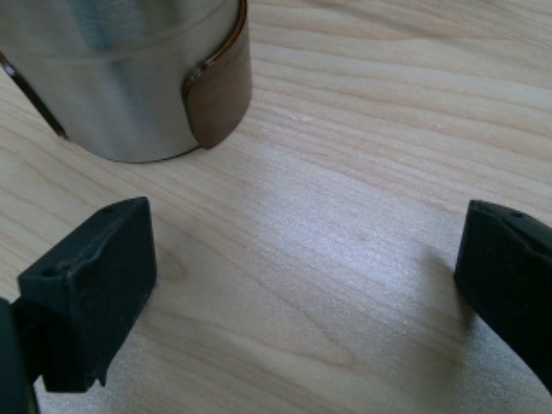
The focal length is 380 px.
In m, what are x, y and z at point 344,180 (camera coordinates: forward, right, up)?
(0.116, 0.021, 0.008)

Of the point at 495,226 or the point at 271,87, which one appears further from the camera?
the point at 271,87

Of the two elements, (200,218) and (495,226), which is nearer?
(495,226)

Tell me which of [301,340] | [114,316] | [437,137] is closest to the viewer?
[114,316]

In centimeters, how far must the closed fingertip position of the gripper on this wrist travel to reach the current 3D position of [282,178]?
1.9

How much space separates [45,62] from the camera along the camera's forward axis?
0.083 m

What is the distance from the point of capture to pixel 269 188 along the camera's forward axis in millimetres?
115

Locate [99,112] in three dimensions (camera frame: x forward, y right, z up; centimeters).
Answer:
(9.9, -4.7, 2.5)

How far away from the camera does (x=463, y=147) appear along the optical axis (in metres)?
0.122

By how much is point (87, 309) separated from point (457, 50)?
0.149 metres

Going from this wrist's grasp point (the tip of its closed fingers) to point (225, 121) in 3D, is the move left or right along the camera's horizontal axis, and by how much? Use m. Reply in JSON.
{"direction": "left", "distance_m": 0.024}

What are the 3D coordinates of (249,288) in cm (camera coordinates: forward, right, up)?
(10.1, -0.7, -2.2)

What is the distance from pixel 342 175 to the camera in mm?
117

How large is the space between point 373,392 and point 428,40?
0.126 meters

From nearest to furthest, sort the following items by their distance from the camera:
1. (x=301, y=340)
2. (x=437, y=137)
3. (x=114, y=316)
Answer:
(x=114, y=316), (x=301, y=340), (x=437, y=137)

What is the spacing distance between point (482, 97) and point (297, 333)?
104 millimetres

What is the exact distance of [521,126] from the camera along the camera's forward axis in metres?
0.126

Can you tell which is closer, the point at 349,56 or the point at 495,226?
the point at 495,226

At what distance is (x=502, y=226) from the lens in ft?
0.249

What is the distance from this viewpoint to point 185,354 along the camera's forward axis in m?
0.094

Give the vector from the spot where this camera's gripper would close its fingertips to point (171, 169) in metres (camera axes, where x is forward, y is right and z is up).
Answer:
(0.005, -0.041, 0.020)

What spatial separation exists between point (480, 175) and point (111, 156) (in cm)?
11.6

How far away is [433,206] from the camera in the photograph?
0.370ft

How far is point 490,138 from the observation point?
0.124 m

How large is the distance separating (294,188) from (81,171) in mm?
67

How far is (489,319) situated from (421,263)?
26 mm

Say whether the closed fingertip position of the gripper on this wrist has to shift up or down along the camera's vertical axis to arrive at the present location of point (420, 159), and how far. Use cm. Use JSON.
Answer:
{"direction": "up", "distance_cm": 2.4}
